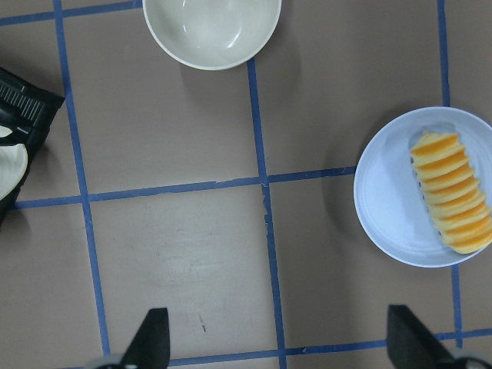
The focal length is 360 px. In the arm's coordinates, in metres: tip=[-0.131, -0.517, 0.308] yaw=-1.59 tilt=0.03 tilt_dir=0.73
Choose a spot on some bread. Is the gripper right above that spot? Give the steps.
Bread: at (452, 193)
Where the gripper would land: (263, 209)
Offset right in the picture ~ 0.226 m
Offset up in the picture ~ 0.024 m
Picture right, in the arm's axes = (cos(yaw), sin(yaw)) = (cos(-1.59), sin(-1.59)) = (-0.019, -1.000)
Picture up, in the arm's axes = (-sin(yaw), cos(yaw)) = (1.000, -0.019)
Move = offset right * picture right + offset up * picture up = 0.226 * (-0.019, -1.000) + 0.024 * (1.000, -0.019) = (0.020, -0.226) m
Target = tip + move = (-0.131, -0.517) + (0.020, -0.226) = (-0.111, -0.743) m
Length of the move = sqrt(0.020**2 + (-0.226)**2) = 0.227 m
Lined up (within 0.02 m)? 0.227 >= 0.02, so no
